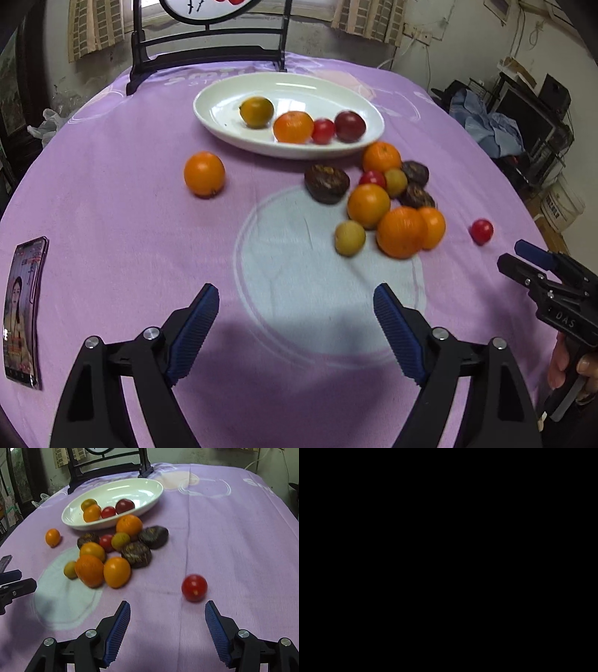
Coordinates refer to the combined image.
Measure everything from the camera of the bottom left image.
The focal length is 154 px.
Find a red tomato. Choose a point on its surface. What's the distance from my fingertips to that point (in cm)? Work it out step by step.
Where the fingertips would meet: pixel (169, 606), depth: about 12.9 cm
Red tomato: pixel (194, 588), depth: about 15.8 cm
Forward = object depth - fingertip depth = 15.8 - 12.9 = 2.9 cm
Right of the fingertips: about 2.6 cm
Down from the fingertips: about -1.2 cm
Distance = sqrt(forward^2 + right^2 + down^2) = sqrt(2.9^2 + 2.6^2 + (-1.2)^2) = 4.1 cm
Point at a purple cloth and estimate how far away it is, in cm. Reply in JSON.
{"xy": [242, 544], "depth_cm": 22.3}
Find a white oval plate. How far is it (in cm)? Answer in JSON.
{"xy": [130, 491], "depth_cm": 38.8}
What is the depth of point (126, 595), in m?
0.183
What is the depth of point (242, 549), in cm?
21.7
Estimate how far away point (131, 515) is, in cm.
25.8
